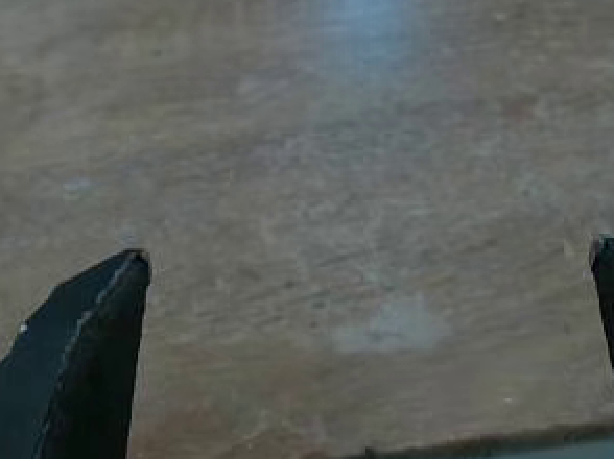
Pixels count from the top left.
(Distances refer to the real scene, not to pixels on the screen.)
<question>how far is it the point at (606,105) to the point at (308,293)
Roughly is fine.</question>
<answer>around 4in</answer>
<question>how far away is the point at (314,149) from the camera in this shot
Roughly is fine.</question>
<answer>around 10in</answer>
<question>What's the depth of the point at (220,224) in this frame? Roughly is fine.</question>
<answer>around 9in</answer>
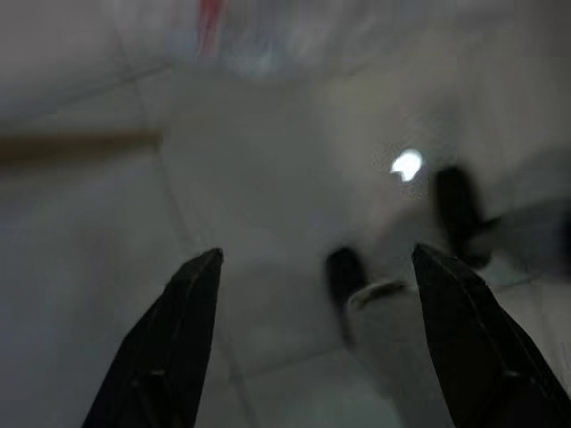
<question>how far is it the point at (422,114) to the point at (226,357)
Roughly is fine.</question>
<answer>around 22in</answer>
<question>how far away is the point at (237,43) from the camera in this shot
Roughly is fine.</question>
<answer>around 22in</answer>
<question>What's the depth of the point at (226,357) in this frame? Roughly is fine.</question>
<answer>around 27in</answer>
